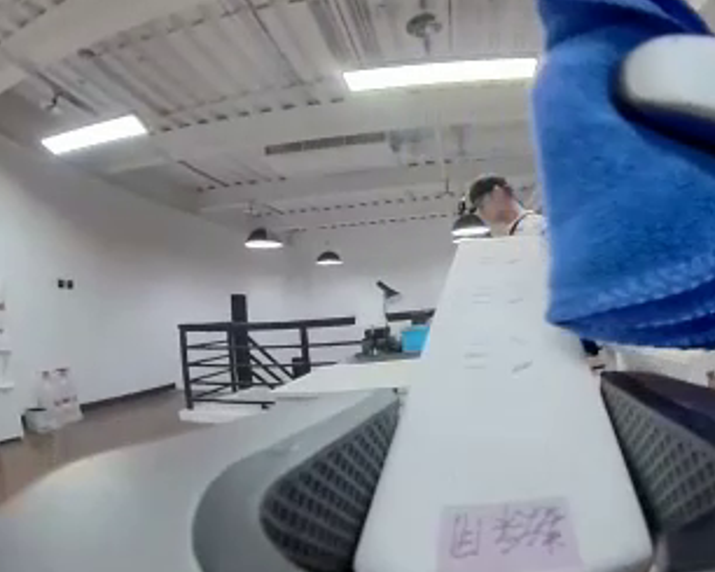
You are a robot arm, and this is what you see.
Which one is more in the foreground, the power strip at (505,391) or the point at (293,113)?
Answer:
The power strip at (505,391)
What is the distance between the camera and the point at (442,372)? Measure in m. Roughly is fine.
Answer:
~0.12 m
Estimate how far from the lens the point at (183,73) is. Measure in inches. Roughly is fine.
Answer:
~105 in
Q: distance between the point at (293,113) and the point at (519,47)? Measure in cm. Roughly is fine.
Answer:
~214 cm
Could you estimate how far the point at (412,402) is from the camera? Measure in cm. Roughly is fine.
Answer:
~11 cm
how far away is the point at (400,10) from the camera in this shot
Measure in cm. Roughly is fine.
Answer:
~192 cm
